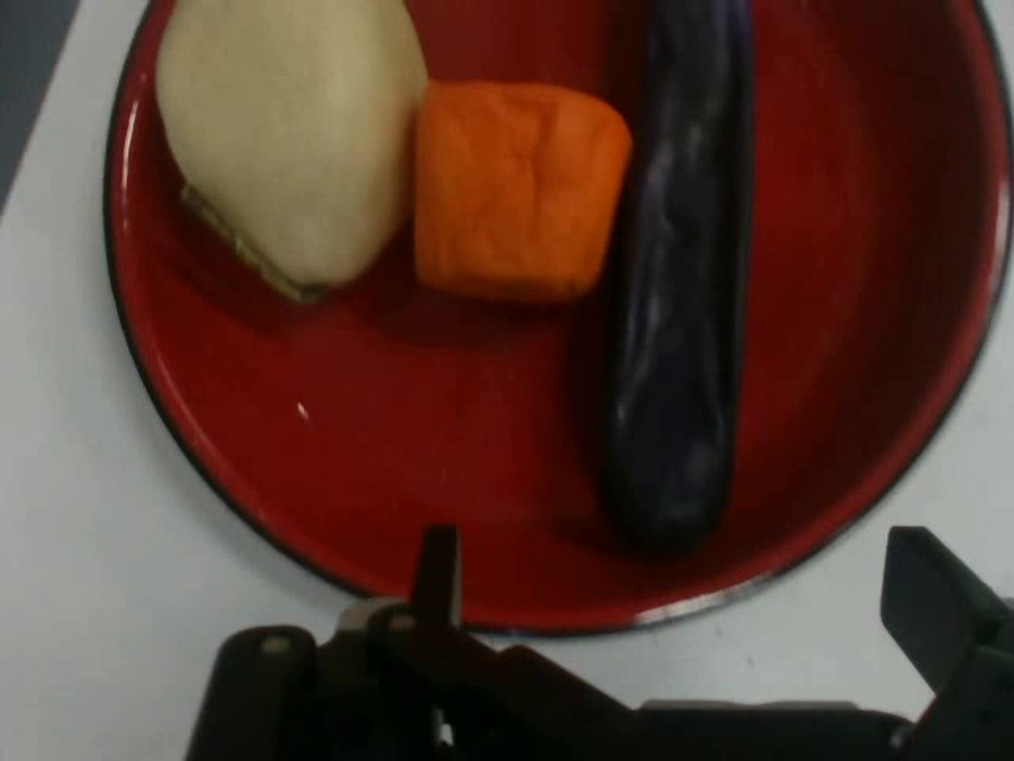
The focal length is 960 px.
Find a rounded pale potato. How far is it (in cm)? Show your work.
Pixel: (290, 99)
Opposite edges: (168, 143), (411, 143)
Apparent size = 411 − 168 = 243 px
Real size ≈ 6.2 cm
Distance from the camera = focal length × real size / apparent size = 960 × 6.2 / 243 = 24.5 cm
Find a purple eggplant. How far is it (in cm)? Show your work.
Pixel: (688, 205)
Opposite edges: (618, 270), (744, 279)
Apparent size = √((744 − 618)² + (279 − 270)²) = 126 px
Real size ≈ 3.3 cm
Distance from the camera = focal length × real size / apparent size = 960 × 3.3 / 126 = 25.1 cm
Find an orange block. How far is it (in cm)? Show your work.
Pixel: (518, 162)
Opposite edges: (518, 300), (526, 84)
Apparent size = √((526 − 518)² + (300 − 84)²) = 216 px
Real size ≈ 5.4 cm
Distance from the camera = focal length × real size / apparent size = 960 × 5.4 / 216 = 24.0 cm
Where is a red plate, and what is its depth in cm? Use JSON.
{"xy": [371, 416], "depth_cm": 29.0}
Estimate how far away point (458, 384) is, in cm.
28.9
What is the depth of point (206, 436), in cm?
26.3
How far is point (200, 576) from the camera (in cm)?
29.7
